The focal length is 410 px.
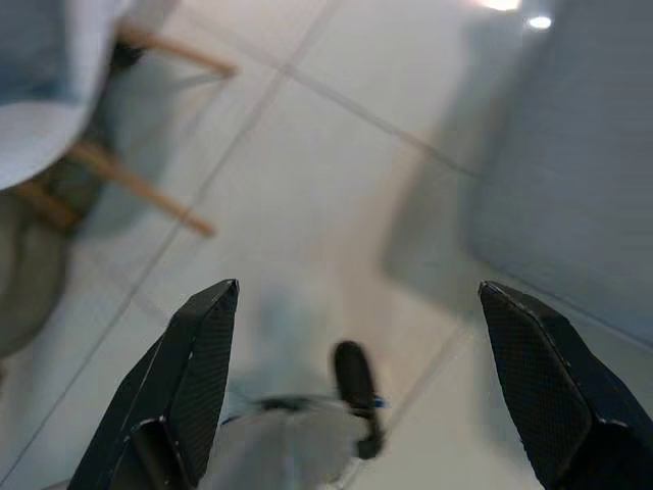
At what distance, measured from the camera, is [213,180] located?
0.90 m

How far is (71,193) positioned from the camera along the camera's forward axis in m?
0.91

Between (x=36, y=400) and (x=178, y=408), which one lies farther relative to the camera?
(x=36, y=400)

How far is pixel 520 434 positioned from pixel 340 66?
35.14 inches

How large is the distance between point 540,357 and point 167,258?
0.89 m

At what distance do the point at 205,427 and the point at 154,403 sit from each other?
0.70 inches

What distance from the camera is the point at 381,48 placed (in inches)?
34.23

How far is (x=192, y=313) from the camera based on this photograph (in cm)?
9.0

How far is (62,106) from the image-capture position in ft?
1.65

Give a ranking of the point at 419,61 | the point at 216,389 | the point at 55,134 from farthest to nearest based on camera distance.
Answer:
the point at 419,61, the point at 55,134, the point at 216,389

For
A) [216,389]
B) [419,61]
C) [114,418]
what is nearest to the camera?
[114,418]

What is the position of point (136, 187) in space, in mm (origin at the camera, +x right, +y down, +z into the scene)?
(-333, -94, 726)

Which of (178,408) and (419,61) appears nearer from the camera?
(178,408)

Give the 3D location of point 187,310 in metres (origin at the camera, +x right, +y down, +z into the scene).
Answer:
(-0.031, 0.016, 0.092)

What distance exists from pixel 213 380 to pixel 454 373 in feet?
2.21

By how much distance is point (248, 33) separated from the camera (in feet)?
3.16

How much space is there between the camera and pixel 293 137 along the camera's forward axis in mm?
872

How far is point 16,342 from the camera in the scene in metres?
0.96

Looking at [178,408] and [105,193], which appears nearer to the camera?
[178,408]

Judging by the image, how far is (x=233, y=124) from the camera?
3.003 ft

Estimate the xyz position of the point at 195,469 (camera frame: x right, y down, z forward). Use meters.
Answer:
(-0.025, 0.043, 0.078)

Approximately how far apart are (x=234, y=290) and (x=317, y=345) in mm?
669

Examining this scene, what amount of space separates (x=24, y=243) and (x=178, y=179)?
0.32 meters
